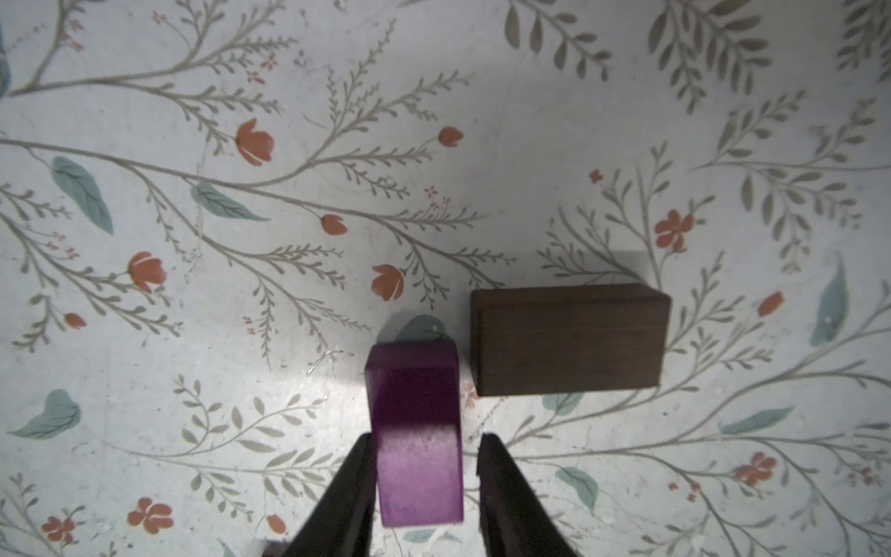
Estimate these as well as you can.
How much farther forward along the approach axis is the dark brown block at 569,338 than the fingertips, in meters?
around 0.015 m
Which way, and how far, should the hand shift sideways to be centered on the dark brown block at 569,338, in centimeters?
right 4.1 cm
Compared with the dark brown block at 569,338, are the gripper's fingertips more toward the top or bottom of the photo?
bottom
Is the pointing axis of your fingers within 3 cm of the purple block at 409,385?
yes
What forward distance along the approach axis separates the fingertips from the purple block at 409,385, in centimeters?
around 0.9 cm
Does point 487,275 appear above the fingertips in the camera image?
yes
